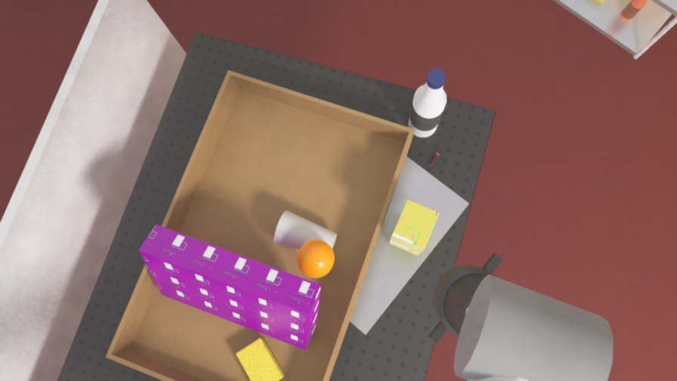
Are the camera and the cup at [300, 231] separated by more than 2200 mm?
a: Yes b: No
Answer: b
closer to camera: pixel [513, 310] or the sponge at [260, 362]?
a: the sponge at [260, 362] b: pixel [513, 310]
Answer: b
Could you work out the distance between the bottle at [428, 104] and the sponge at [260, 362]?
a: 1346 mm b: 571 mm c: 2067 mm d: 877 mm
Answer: b
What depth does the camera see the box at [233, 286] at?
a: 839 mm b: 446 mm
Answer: a
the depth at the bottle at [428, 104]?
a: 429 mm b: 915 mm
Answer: b
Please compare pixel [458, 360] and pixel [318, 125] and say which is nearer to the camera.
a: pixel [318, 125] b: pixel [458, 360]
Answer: b
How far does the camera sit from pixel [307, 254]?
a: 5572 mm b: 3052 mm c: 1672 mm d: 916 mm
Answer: d
